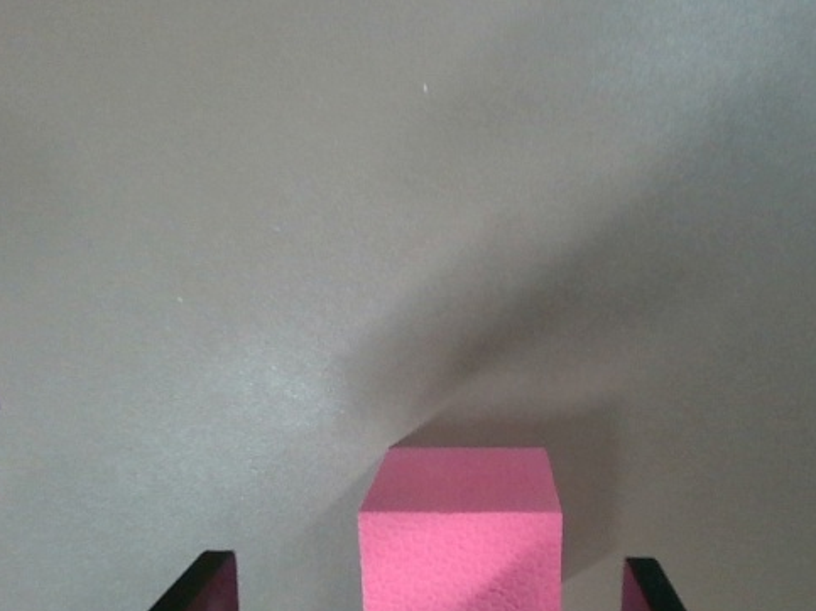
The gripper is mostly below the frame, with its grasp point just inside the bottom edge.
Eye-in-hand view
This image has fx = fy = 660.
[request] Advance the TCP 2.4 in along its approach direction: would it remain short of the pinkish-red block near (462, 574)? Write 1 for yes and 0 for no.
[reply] 0
